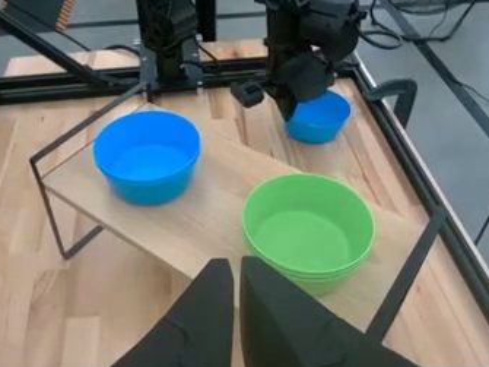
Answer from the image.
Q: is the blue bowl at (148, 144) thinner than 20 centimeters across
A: Yes
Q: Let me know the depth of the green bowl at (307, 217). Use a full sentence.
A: The camera sees the green bowl at (307, 217) at a depth of 48.2 centimeters.
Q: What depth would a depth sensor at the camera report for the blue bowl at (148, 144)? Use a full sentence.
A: The distance from the camera to the blue bowl at (148, 144) is 58.4 centimeters.
